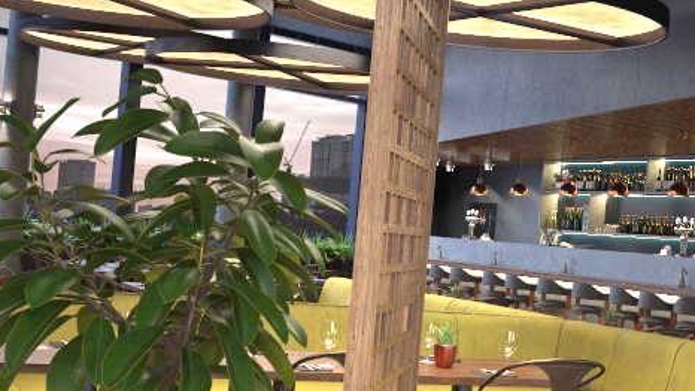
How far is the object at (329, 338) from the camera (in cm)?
600.0
